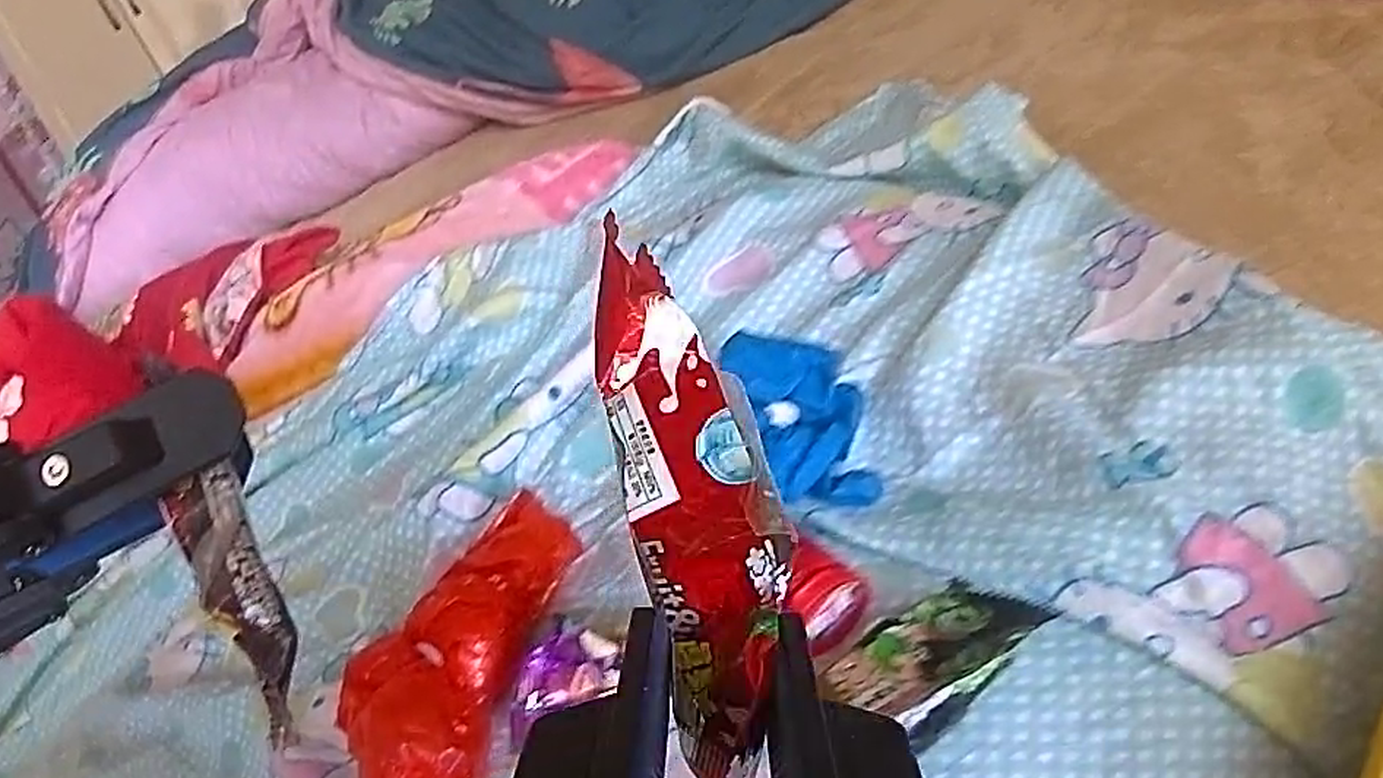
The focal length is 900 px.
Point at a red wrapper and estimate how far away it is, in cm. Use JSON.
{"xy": [702, 505], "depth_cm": 13.5}
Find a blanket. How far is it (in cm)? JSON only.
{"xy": [1107, 426], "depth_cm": 28.6}
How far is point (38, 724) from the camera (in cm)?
42.2
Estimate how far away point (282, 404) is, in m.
0.599
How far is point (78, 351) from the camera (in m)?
0.610
